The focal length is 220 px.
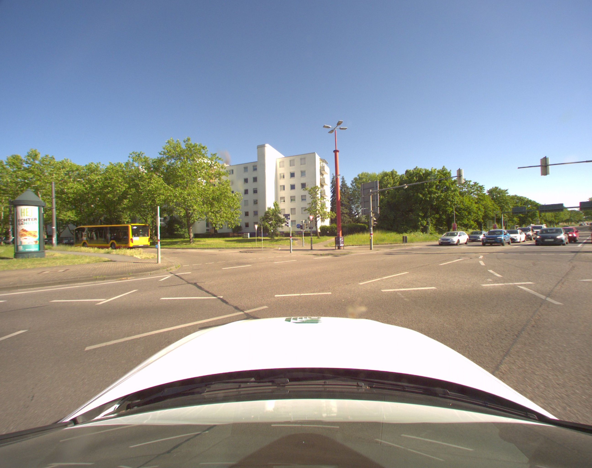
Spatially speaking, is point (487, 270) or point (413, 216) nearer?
point (487, 270)

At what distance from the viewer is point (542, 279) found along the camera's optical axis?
654 centimetres

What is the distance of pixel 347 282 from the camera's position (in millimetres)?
7142

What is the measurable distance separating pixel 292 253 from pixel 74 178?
45651 mm

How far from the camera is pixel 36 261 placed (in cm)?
1560

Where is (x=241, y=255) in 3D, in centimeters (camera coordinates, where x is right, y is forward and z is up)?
(-480, 1821, -184)

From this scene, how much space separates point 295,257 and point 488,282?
11.3 m

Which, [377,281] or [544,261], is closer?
[377,281]

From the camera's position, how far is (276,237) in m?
43.6

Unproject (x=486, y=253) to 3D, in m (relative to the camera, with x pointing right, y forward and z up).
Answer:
(11.78, 14.02, -1.27)

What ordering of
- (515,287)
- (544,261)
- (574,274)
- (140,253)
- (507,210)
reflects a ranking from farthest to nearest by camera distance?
(507,210) > (140,253) > (544,261) > (574,274) > (515,287)

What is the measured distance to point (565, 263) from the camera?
9.15 m

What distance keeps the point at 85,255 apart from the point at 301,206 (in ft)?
122

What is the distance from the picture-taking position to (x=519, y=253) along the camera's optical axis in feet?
43.6

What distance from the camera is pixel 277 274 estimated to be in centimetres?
907

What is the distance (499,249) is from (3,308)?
2484 cm

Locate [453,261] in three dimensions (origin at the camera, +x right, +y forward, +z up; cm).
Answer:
(766, 1110, -142)

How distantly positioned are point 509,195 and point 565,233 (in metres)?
74.4

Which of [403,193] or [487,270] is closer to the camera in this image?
[487,270]

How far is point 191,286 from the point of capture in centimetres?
732

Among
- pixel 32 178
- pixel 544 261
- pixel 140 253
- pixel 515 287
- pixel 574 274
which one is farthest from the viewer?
pixel 32 178

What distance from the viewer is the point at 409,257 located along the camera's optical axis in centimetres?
1375

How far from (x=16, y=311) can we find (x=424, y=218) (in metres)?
45.4
